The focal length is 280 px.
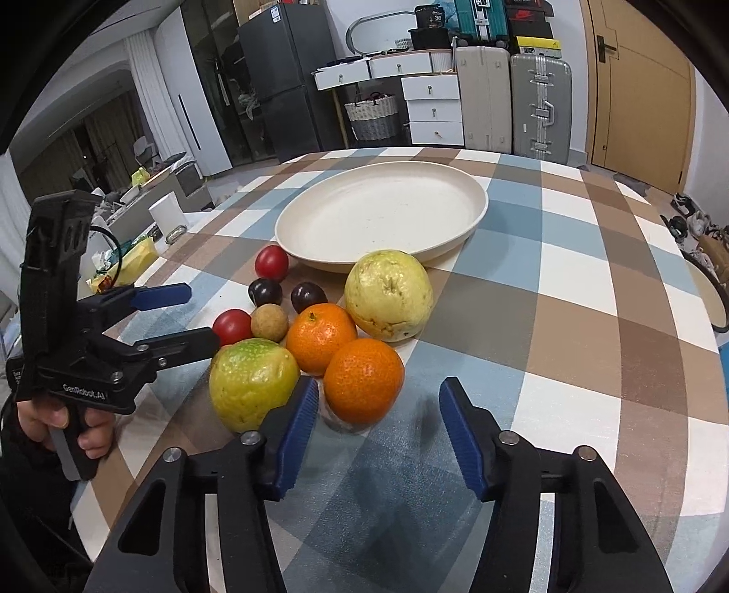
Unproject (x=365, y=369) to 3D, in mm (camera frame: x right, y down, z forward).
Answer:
(-6, 23, 119)

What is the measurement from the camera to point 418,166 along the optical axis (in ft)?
0.904

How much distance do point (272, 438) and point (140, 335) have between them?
0.256 meters

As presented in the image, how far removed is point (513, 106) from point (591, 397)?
158.1 cm

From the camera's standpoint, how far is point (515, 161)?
0.309 metres

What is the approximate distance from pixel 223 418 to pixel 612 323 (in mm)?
224

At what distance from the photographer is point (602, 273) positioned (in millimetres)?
155

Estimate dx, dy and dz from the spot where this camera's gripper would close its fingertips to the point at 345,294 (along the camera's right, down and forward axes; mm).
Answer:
(-17, -47, 8)

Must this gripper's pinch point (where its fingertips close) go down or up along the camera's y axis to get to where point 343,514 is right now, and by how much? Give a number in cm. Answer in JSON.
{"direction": "down", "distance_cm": 4.8}

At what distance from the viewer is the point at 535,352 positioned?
130 mm

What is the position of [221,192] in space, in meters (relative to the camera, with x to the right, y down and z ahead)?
(-1.317, -1.037, 1.918)

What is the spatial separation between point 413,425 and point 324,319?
0.065 m

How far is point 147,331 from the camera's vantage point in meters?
0.211

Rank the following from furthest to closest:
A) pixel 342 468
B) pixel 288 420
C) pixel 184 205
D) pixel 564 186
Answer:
pixel 184 205
pixel 564 186
pixel 342 468
pixel 288 420

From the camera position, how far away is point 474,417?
84 millimetres

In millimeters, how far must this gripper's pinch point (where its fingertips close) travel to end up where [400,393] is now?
10

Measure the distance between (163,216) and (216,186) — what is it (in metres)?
2.147

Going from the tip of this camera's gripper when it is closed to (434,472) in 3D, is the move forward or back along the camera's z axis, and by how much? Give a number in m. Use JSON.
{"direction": "back", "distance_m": 0.025}

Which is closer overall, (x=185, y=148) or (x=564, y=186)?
(x=564, y=186)

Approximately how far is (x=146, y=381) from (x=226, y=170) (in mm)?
2980

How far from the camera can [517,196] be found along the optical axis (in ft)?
0.782

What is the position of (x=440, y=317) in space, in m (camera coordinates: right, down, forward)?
(0.035, 0.001, 0.158)

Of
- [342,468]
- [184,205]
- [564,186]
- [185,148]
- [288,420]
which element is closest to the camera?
[288,420]

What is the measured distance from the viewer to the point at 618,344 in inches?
4.69

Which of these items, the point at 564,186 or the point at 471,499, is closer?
the point at 471,499

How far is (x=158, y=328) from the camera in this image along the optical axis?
211 mm

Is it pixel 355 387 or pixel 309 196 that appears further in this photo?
pixel 309 196
